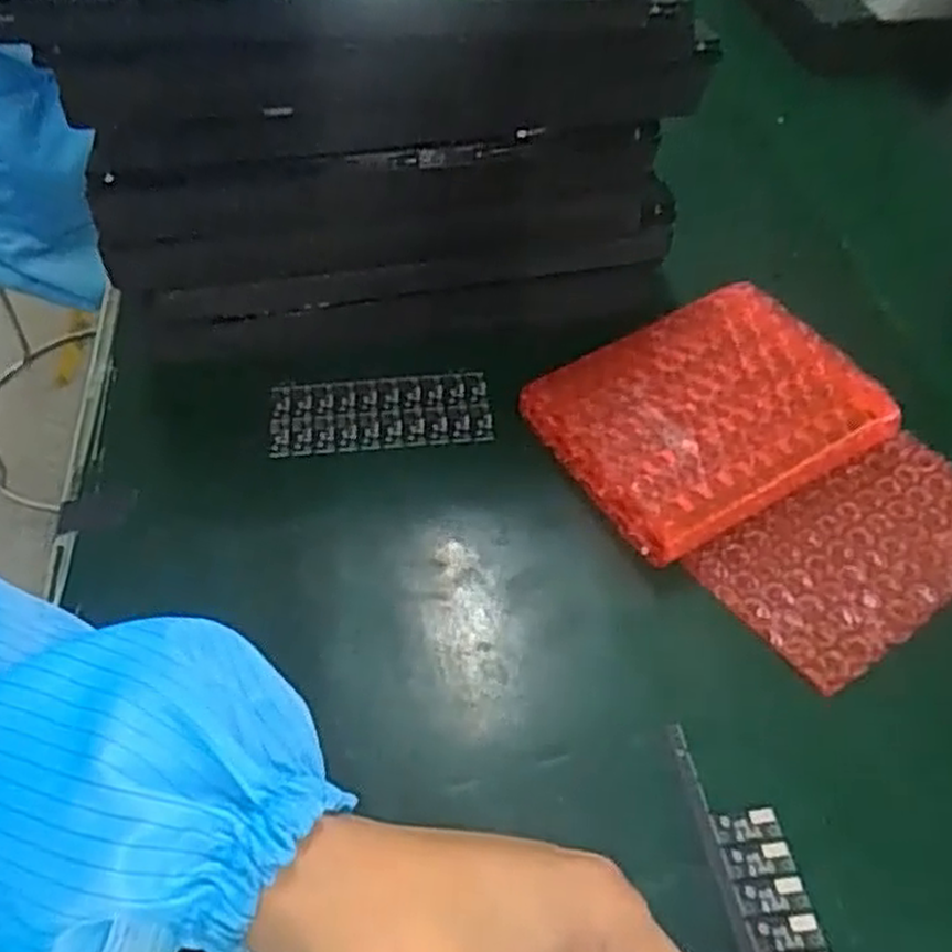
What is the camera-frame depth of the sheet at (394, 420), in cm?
39.8
